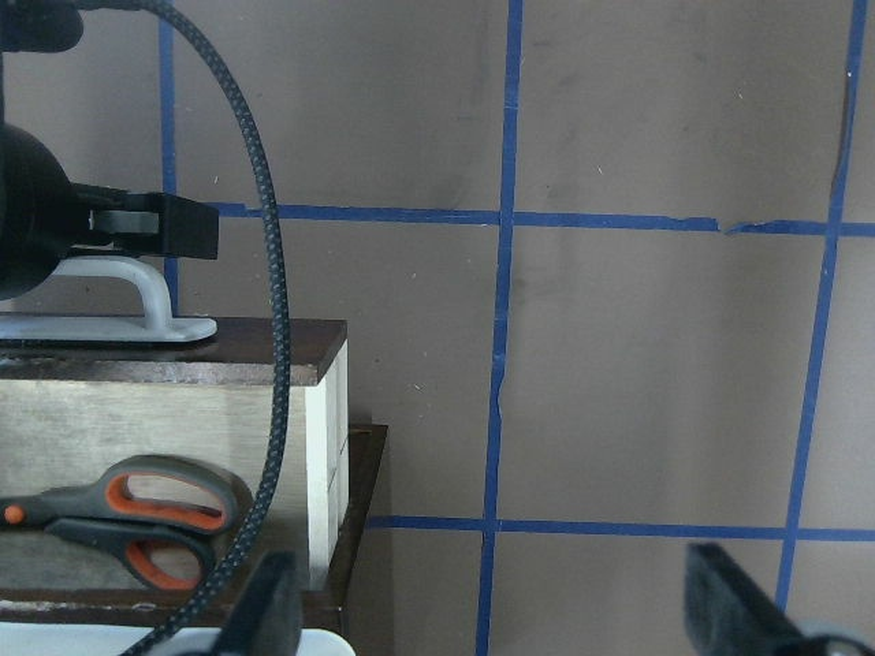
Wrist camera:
how far is the drawer at (x=328, y=439) in front of gripper along the direction its pointing
~151mm.

Is the scissors at (x=129, y=514) less than 300mm from where the fingers end? Reply YES or NO.
YES.

left/right distance from the fingertips to the drawer at (x=328, y=439)
Left 68mm.

